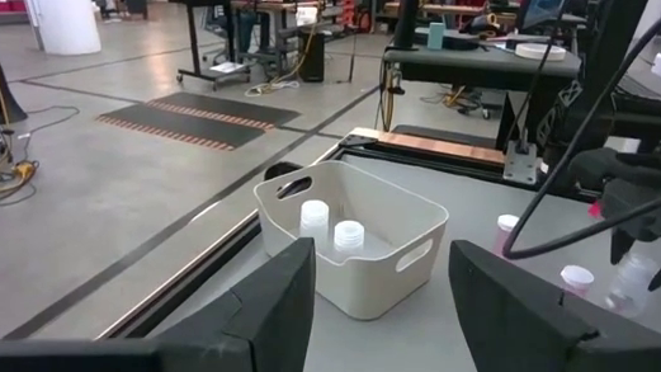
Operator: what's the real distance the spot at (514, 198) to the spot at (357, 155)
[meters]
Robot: about 0.28 m
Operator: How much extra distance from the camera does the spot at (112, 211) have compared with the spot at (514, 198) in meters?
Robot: about 1.38 m
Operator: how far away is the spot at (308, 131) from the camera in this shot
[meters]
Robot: about 2.95 m
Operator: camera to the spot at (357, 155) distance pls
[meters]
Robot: about 0.75 m
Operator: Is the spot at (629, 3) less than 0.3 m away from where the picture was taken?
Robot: no
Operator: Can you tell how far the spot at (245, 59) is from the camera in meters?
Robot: about 4.22 m
